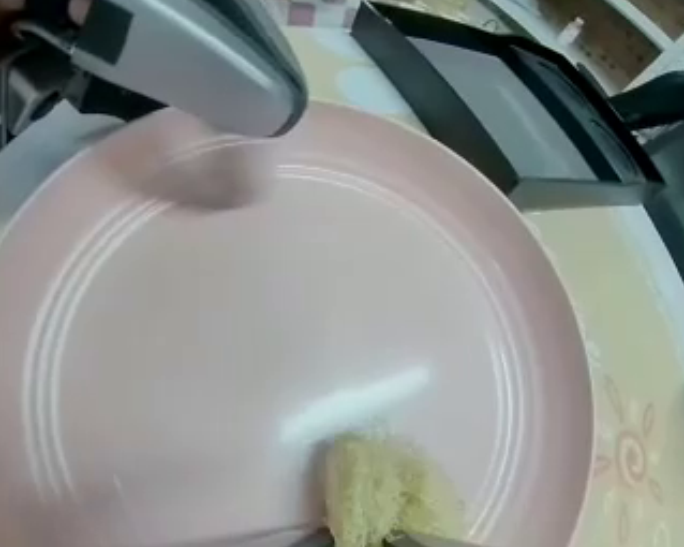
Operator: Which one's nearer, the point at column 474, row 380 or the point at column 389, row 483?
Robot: The point at column 389, row 483
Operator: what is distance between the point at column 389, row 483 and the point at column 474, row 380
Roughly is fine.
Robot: Around 7 centimetres
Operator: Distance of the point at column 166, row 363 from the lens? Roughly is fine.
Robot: Around 11 centimetres
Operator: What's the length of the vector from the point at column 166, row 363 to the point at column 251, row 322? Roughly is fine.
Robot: Around 4 centimetres
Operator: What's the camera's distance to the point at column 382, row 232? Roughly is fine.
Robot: Around 17 centimetres
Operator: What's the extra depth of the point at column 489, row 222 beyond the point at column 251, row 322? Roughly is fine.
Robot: Around 4 centimetres
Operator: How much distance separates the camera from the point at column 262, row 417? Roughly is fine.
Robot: Around 11 centimetres
